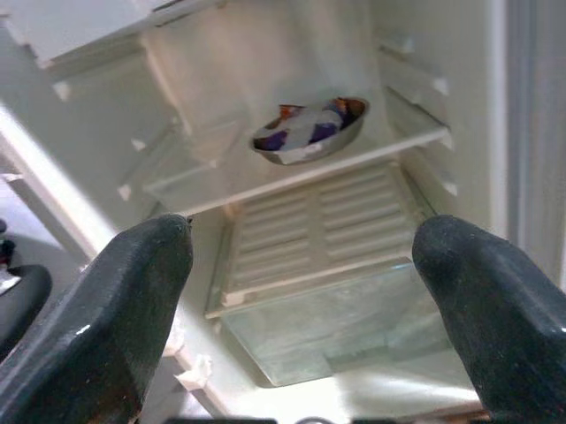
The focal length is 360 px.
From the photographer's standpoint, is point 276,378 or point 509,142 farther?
point 276,378

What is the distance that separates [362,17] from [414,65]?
18.2 cm

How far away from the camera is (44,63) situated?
36.8cm

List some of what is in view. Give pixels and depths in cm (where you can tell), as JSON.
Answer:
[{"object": "inner shelves", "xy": [301, 177], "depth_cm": 43.7}, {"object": "glass cover", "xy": [328, 318]}]

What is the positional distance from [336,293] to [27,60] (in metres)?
0.466

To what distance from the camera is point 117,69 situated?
19.83 inches

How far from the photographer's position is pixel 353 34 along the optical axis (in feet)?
1.894

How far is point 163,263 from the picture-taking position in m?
0.080

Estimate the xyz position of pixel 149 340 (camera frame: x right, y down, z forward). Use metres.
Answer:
(-0.028, 0.027, 0.074)

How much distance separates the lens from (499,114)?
29.7 cm

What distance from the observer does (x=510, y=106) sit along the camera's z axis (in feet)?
0.922

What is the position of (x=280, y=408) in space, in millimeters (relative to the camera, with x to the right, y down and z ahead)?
(-6, 351, 643)

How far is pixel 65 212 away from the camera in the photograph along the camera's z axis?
35.8 centimetres

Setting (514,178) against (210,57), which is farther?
(210,57)

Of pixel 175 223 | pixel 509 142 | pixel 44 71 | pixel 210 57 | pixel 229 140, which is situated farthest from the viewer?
pixel 210 57

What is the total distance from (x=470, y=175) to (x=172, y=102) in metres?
0.503

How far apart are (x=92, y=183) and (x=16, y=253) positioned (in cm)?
79.9

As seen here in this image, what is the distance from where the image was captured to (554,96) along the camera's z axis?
228 mm
